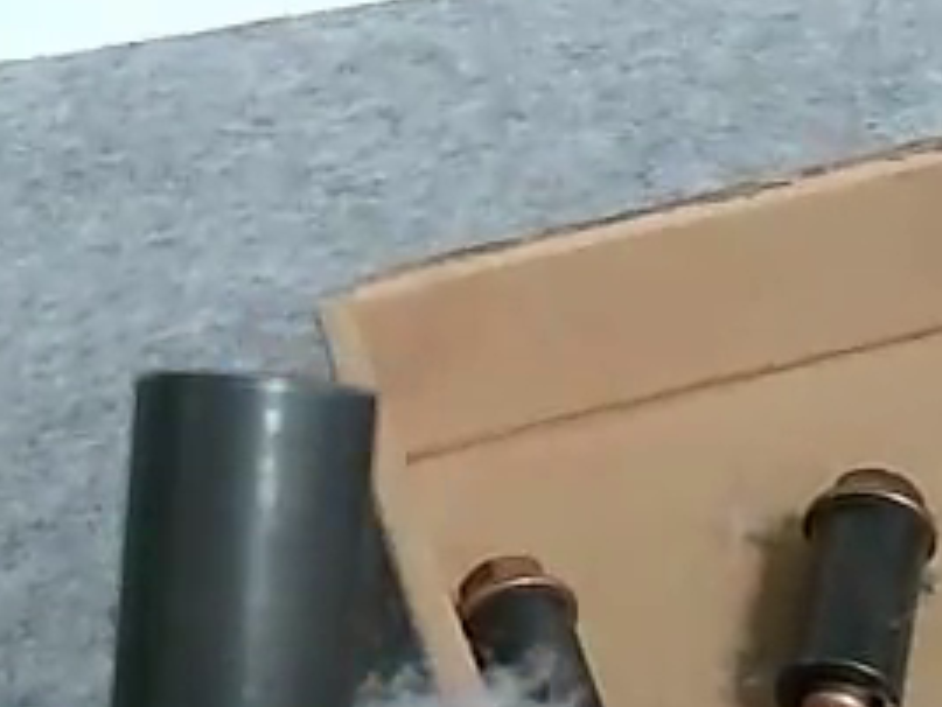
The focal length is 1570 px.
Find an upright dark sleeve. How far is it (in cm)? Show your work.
Pixel: (239, 614)
Edges: (120, 611), (358, 630)
Apparent span = √((358 - 120)² + (630 - 611)²) = 239 px
Physical span ≈ 1.9 cm
Distance = focal length · physical span / apparent span = 1570 · 1.9 / 239 = 12.5 cm
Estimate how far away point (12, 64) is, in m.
0.44
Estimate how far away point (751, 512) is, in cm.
27.3
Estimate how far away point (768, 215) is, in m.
0.28
